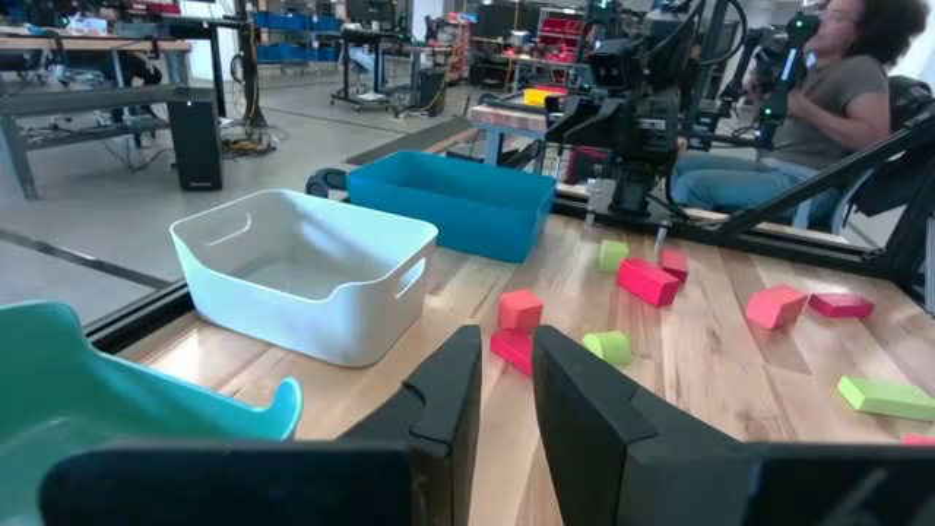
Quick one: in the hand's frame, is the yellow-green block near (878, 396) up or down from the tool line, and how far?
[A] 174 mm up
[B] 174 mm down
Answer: [B] 174 mm down
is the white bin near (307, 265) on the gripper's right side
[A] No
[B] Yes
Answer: [A] No
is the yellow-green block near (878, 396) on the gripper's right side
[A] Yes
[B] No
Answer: [A] Yes
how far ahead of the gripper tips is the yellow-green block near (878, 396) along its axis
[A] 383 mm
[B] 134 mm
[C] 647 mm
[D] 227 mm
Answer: [D] 227 mm
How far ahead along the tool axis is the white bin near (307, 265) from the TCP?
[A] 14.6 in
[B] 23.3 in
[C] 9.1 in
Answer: [A] 14.6 in
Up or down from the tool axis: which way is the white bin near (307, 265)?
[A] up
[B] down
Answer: [B] down
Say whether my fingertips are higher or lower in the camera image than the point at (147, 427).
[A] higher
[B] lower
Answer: [A] higher
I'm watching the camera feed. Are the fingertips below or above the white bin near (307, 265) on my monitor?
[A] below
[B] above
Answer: [A] below
